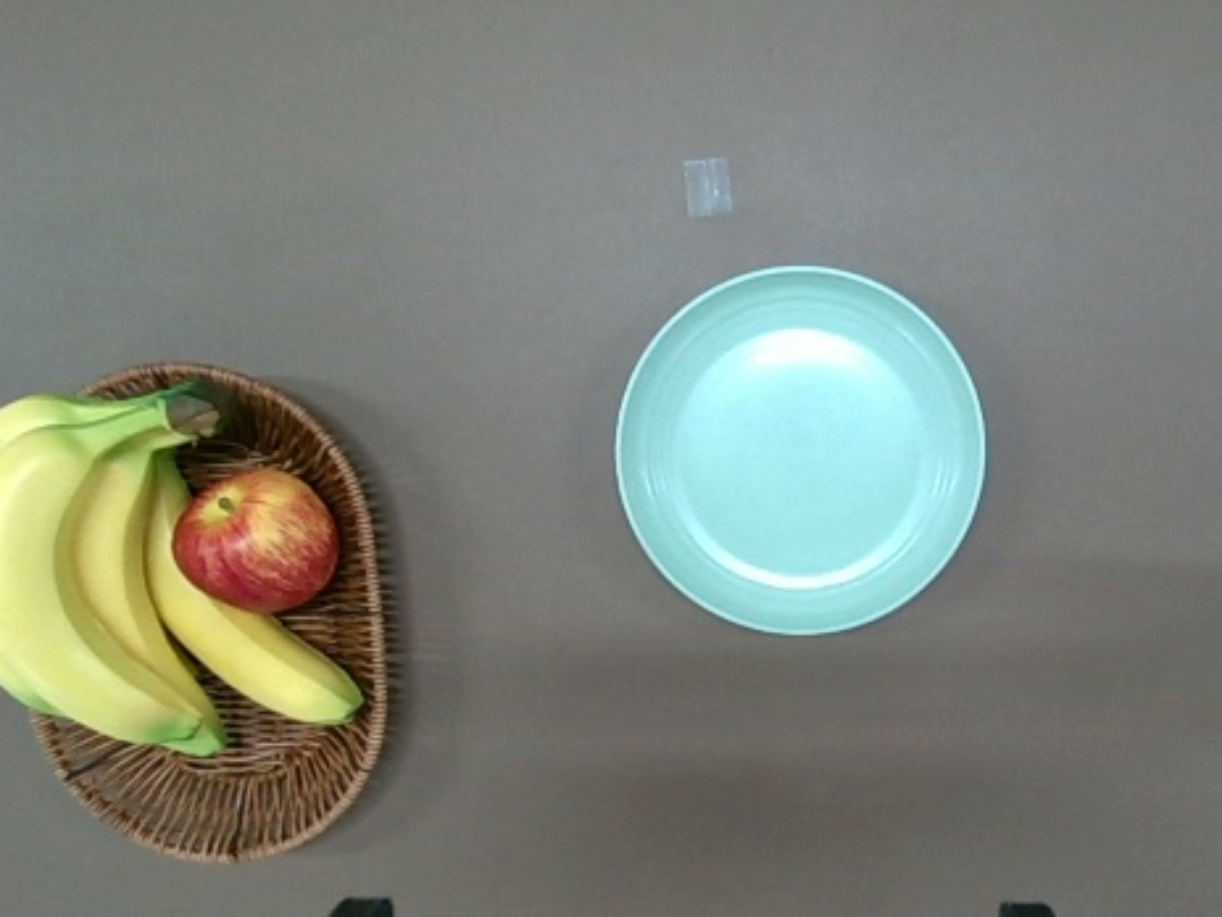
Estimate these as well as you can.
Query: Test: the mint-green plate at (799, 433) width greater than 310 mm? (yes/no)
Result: no
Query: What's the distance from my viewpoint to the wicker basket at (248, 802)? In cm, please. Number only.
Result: 58.9
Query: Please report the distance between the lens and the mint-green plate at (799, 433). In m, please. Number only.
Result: 0.567
